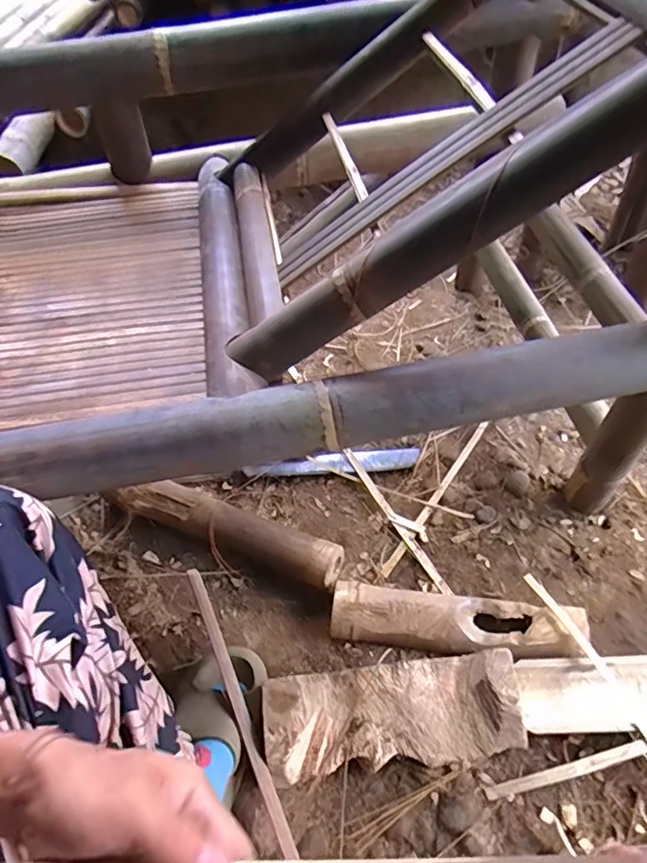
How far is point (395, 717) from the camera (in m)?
0.569
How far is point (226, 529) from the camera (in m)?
0.739
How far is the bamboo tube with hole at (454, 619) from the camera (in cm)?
67.6
